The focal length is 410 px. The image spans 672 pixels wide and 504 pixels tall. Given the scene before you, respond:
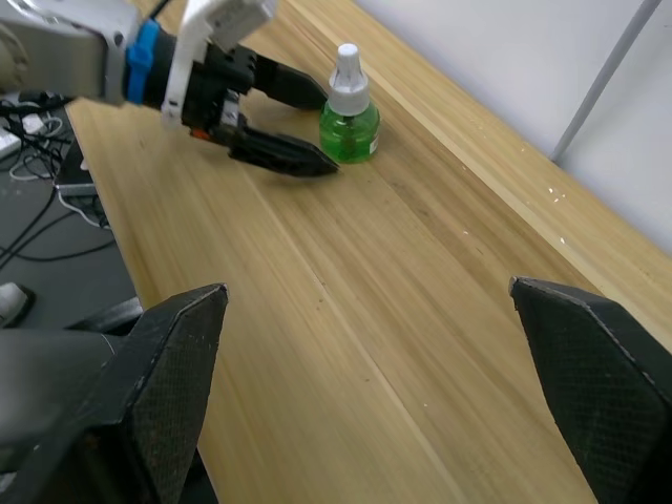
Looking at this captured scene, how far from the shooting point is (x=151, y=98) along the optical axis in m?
0.249

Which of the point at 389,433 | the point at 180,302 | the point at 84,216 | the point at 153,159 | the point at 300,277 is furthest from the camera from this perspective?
the point at 84,216

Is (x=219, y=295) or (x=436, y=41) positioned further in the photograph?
(x=436, y=41)

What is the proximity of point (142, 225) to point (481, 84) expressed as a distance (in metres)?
0.278

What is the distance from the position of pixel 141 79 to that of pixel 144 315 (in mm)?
215

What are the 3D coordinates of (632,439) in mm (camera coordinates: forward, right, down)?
(63, 46, 29)

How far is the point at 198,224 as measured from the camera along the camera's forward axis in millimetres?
288

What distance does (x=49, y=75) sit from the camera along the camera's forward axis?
0.736 feet

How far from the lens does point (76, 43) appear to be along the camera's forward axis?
0.721ft

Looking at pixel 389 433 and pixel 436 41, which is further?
pixel 436 41

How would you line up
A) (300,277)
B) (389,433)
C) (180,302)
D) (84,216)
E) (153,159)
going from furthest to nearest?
(84,216) → (153,159) → (300,277) → (389,433) → (180,302)

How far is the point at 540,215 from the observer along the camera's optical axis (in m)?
0.270

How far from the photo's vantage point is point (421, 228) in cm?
27.1

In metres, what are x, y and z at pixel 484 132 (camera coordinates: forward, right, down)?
(0.311, 0.112, -0.089)

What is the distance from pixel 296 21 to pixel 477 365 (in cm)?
35.2

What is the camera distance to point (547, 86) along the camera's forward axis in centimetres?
27.2

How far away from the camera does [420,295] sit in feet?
0.810

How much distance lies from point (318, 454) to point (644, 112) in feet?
0.848

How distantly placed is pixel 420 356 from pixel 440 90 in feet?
0.728

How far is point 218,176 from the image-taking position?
306 mm

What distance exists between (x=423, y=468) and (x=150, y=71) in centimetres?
26.5

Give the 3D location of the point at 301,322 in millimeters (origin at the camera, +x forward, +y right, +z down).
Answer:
(245, -21, 43)

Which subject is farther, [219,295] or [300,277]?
[300,277]
